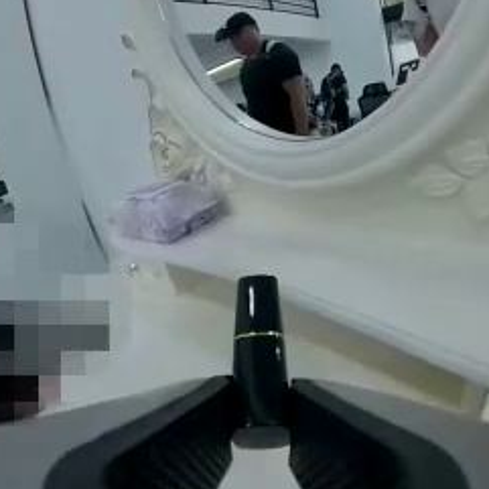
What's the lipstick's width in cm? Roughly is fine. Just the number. 2
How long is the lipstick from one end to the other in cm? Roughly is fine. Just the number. 6
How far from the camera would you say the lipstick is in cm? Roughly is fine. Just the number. 12
